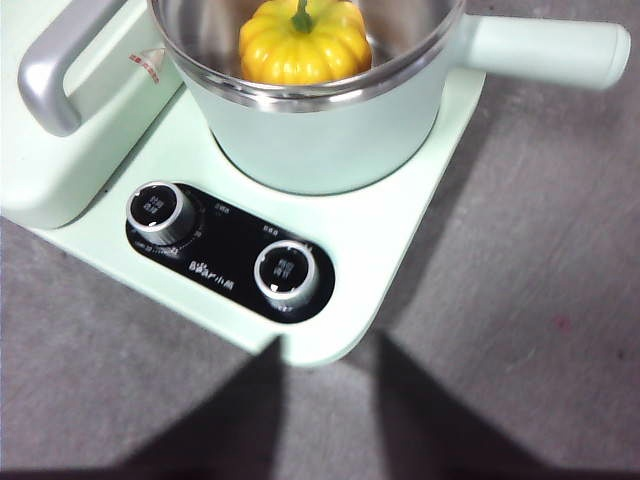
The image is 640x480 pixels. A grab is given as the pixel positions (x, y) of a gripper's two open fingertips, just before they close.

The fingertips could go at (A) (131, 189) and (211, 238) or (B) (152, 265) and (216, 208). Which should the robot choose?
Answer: A

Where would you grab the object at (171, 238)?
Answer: [[135, 248], [198, 192]]

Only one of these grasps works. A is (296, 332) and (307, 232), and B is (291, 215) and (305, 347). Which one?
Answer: A

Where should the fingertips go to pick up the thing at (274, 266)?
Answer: [[283, 329], [289, 233]]

